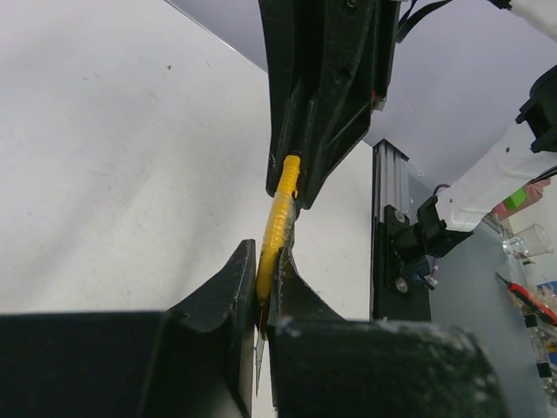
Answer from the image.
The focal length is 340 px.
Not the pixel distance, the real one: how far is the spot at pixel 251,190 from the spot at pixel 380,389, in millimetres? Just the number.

515

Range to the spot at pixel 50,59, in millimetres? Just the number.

446

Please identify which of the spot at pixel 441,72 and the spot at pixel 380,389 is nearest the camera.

spot at pixel 380,389

